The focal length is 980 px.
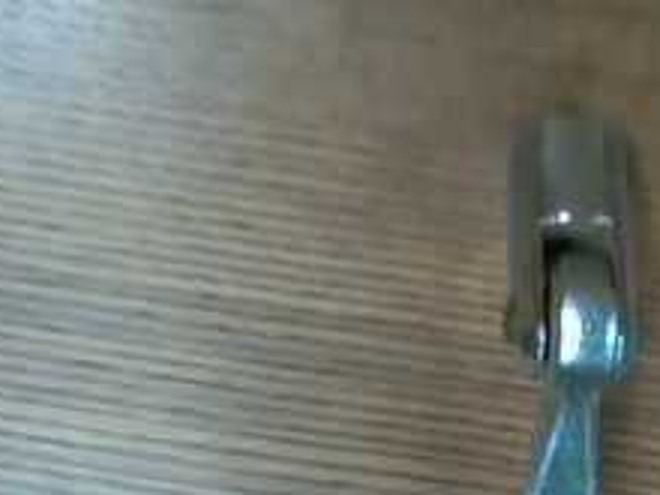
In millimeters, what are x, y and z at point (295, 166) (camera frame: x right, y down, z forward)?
(-5, -12, 146)

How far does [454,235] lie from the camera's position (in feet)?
0.48

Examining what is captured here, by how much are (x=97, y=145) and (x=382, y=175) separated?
0.04 m

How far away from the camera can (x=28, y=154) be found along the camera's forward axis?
14.9 cm

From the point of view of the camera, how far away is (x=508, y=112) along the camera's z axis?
14.1 centimetres

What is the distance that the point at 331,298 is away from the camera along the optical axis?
0.15m

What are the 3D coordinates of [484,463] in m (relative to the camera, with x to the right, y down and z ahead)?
(0.025, 0.034, 0.152)

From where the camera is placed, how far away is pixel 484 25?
0.14 metres

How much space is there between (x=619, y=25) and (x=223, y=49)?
56 millimetres

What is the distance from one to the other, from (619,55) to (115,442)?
0.10 metres

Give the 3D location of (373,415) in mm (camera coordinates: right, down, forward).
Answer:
(7, 27, 152)

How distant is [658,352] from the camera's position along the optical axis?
146 millimetres

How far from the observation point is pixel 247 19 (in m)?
0.14

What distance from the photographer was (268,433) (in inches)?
6.07

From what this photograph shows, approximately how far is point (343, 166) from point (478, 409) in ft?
0.14

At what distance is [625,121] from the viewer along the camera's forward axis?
140mm

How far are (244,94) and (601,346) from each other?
0.207 feet
